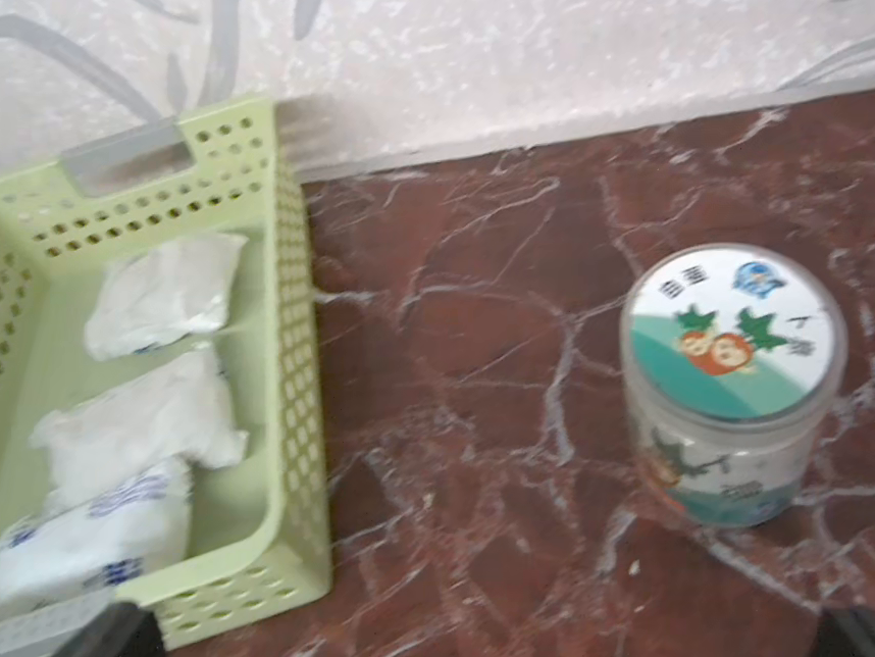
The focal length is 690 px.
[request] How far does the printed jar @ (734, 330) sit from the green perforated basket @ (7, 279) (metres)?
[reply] about 0.460 metres
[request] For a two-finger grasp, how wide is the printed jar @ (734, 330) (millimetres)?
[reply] about 78 millimetres
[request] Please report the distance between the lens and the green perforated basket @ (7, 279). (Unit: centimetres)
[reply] about 46.1 centimetres
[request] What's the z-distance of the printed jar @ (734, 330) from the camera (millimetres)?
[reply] about 273 millimetres
